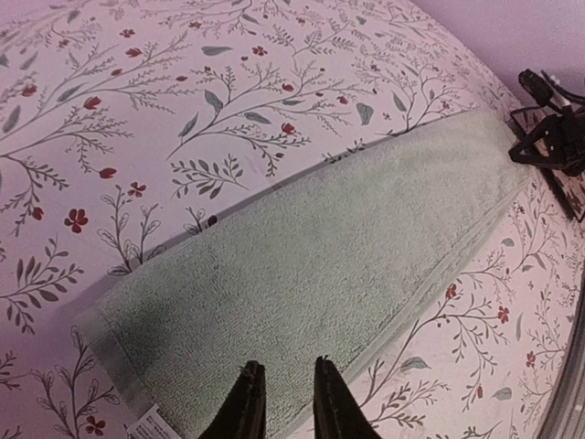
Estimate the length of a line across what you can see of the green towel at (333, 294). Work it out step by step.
Real size ≈ 12.8 cm
Edge pixels: (274, 192), (371, 360)
Size in the image = sqrt((371 - 274)^2 + (360 - 192)^2) = 194 px
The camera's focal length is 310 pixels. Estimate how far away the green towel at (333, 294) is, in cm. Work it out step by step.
Distance = focal length * real size / size in the image = 310 * 12.8 / 194 = 20.5 cm
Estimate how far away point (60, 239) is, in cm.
15.8
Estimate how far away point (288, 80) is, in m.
0.279
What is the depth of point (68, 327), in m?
0.138
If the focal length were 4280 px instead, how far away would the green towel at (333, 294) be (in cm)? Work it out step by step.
Distance = focal length * real size / size in the image = 4280 * 12.8 / 194 = 282.4 cm
